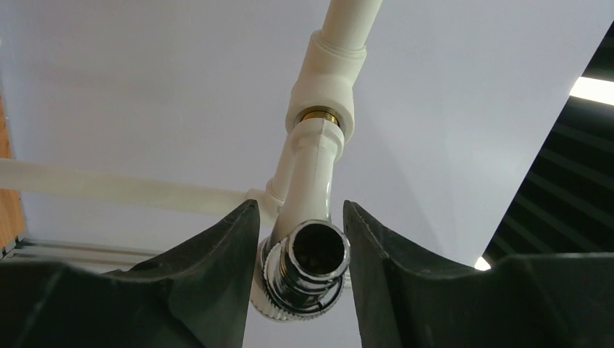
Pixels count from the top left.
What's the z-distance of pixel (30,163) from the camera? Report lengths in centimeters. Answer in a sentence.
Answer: The depth of pixel (30,163) is 24.4 cm.
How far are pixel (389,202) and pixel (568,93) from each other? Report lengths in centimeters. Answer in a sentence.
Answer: The actual distance between pixel (389,202) and pixel (568,93) is close to 39.6 cm.
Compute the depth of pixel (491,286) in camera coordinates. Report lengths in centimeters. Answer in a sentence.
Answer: The photo places pixel (491,286) at a depth of 3.9 cm.
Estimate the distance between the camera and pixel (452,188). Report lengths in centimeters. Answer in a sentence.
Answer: Relative to the camera, pixel (452,188) sits at a depth of 65.0 cm.
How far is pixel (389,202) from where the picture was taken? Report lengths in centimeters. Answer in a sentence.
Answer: Pixel (389,202) sits 64.2 cm from the camera.
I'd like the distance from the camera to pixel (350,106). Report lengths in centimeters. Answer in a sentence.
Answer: Pixel (350,106) appears at a camera distance of 16.8 cm.
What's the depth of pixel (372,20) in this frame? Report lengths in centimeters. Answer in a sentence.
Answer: The depth of pixel (372,20) is 16.2 cm.
